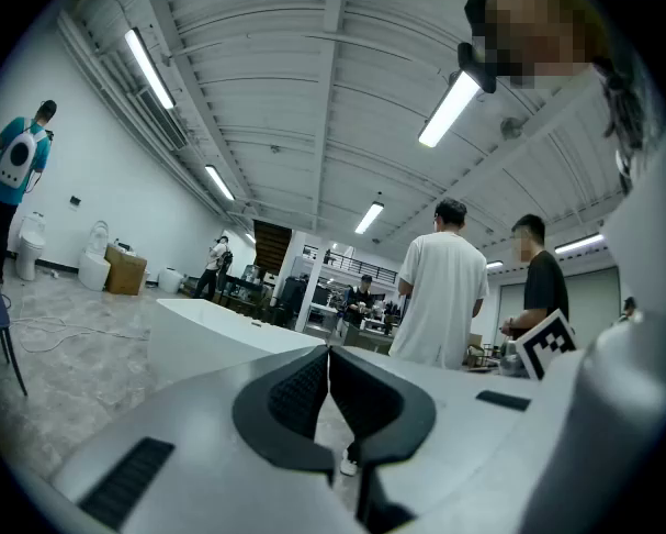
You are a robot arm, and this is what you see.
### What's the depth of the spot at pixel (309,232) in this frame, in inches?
About 176.4 in.

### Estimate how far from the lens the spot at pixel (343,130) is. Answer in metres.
About 1.619 m.

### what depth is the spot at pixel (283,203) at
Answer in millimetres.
About 3775 mm.

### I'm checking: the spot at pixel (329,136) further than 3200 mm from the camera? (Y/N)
N.

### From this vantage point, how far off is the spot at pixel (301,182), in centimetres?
About 285.2 cm.

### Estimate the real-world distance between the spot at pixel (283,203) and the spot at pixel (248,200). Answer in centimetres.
About 84.0 cm.

